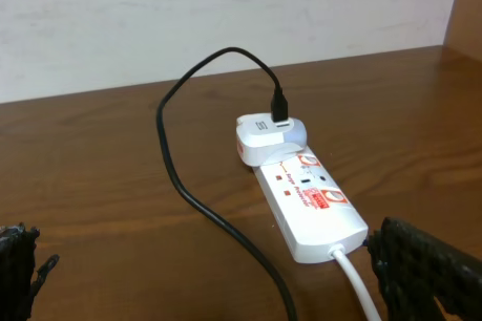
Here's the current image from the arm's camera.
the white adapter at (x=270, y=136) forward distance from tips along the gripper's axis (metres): 0.235
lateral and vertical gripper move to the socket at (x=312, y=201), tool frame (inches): 3.9 to the right / 4.2 down
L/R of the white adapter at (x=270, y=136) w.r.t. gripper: right
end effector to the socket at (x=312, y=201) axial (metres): 0.171
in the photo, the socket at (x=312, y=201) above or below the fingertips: above
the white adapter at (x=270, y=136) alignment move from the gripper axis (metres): 0.073 to the right / 0.076 down
